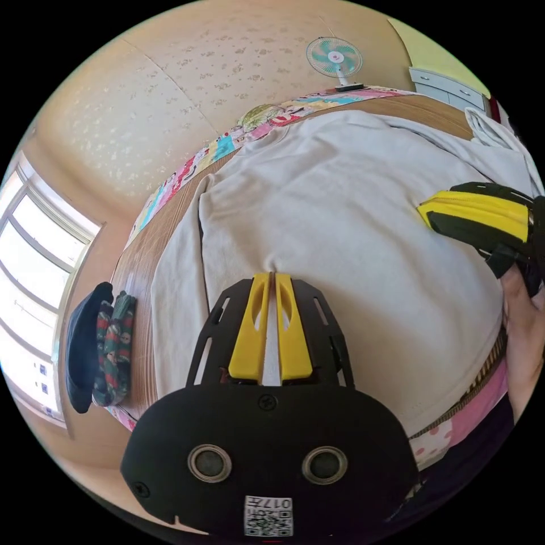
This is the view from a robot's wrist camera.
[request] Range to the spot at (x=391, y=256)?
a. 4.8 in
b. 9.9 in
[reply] a
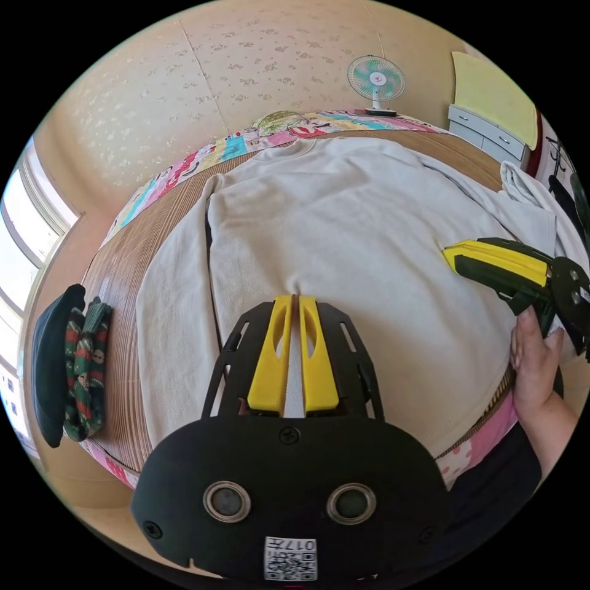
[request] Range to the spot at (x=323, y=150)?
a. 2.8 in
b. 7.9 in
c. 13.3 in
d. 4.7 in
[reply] c
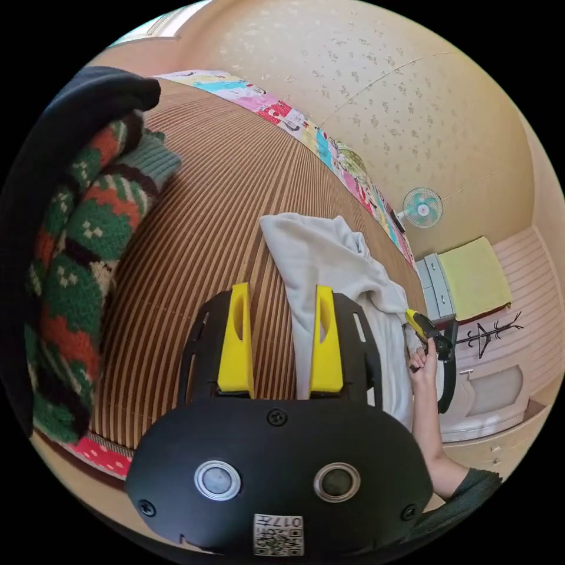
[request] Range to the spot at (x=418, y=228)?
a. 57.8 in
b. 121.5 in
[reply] a
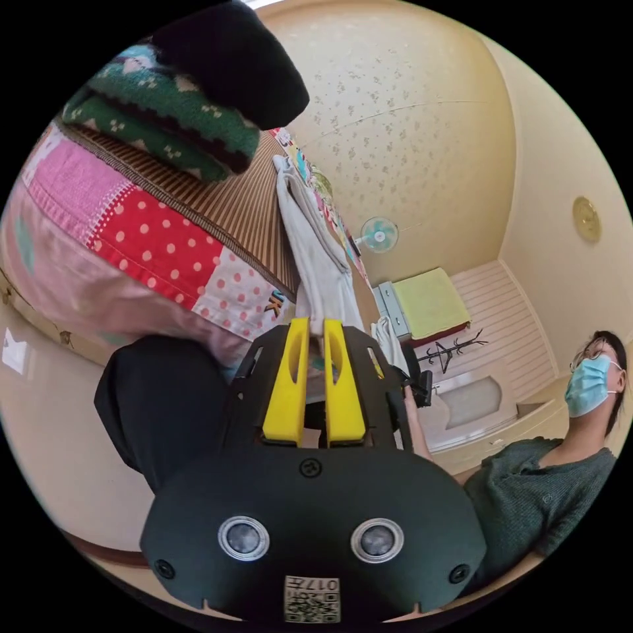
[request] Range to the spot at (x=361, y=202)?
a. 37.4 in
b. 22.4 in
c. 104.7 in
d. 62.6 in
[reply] d
